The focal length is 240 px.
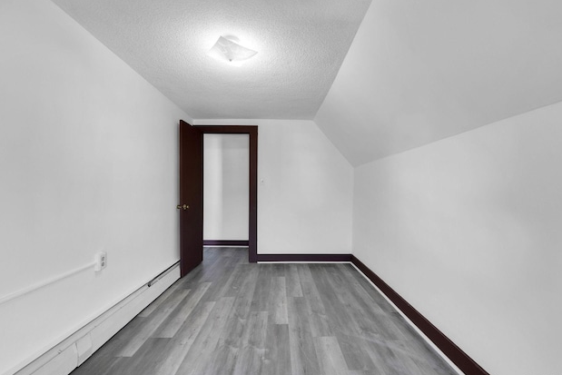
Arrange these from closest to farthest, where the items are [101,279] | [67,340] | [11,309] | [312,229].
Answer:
[11,309]
[67,340]
[101,279]
[312,229]

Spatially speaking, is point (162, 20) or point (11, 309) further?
point (162, 20)

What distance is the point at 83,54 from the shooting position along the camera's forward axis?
1631mm

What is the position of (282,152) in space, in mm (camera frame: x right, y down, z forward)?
(31, -534, 3674)

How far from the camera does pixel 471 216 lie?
54.6 inches

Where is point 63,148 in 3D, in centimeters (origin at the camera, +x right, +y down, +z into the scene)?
(-135, -24, 148)

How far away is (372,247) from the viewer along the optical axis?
287 centimetres

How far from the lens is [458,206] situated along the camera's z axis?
4.91 feet

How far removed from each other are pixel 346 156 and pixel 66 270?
3.30m

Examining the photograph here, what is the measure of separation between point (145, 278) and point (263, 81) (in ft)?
7.41

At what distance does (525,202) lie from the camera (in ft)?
3.55

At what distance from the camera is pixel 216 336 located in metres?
1.82

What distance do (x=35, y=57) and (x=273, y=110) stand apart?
7.63 feet

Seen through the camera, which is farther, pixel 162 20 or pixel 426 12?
pixel 162 20

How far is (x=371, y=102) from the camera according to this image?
2062 millimetres

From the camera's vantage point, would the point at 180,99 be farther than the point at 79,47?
Yes

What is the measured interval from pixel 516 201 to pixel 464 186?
319mm

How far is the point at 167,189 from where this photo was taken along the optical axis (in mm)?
2805

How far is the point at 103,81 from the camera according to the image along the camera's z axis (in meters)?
1.82

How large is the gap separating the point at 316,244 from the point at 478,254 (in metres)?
2.45

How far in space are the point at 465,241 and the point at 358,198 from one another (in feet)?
6.59

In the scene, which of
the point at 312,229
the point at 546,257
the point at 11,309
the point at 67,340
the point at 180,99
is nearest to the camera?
the point at 546,257

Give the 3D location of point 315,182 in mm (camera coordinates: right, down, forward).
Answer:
(537, -85, 3681)
